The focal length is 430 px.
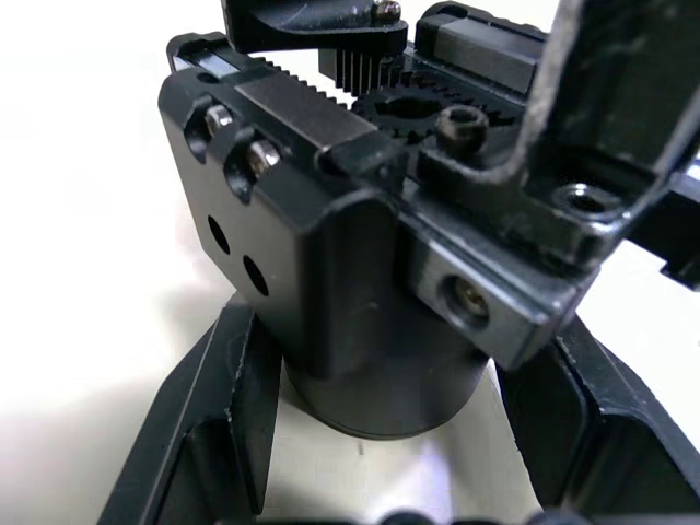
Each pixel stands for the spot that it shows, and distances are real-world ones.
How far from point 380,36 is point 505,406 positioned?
6.8 cm

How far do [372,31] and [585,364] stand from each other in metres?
0.060

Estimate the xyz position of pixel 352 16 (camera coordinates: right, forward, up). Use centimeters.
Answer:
(0.0, 6.8, 3.8)

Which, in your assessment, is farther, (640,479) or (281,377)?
(281,377)

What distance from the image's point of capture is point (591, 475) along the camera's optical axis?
0.206 feet

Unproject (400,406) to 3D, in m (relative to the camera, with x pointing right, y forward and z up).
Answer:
(0.009, 0.079, -0.027)

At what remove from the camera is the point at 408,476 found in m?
0.084

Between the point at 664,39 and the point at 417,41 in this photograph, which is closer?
the point at 664,39

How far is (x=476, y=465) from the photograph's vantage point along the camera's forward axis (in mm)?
86

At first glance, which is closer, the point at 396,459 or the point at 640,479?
the point at 640,479

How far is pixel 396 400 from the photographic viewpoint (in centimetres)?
7.8

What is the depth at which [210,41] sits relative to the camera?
7.2cm

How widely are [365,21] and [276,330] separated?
51 millimetres

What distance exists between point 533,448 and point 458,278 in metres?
0.040

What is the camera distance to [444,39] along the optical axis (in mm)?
68

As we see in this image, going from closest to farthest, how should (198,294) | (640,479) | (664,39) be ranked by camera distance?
(664,39)
(640,479)
(198,294)

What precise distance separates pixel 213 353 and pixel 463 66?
59mm

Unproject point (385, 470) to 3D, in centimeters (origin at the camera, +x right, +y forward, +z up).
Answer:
(0.7, 8.5, -4.1)

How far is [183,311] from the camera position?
103mm

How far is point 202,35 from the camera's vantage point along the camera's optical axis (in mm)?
73

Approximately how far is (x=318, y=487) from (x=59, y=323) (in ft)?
0.228

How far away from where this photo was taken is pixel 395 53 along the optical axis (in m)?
0.071

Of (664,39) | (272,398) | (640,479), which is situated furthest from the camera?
(272,398)
